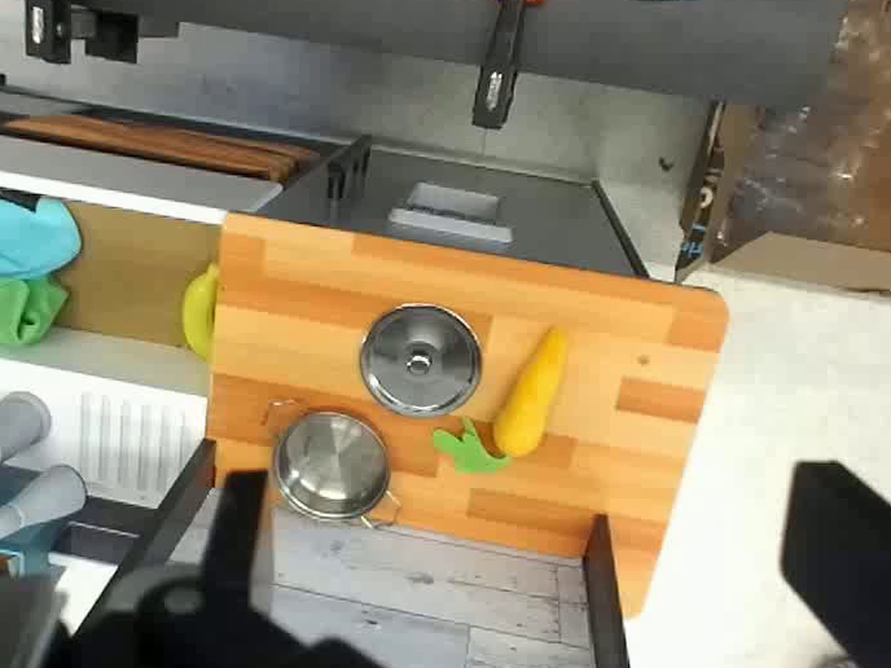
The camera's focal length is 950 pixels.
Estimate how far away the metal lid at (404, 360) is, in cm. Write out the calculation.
Actual size ≈ 9.6 cm
Endpoints: (360, 360), (481, 360)
Apparent size = 481 − 360 = 121 px
Distance from the camera = focal length × actual size / apparent size = 950 × 9.6 / 121 = 75.4 cm
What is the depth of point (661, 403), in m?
0.747
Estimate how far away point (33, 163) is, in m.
0.850
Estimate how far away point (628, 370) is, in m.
0.742
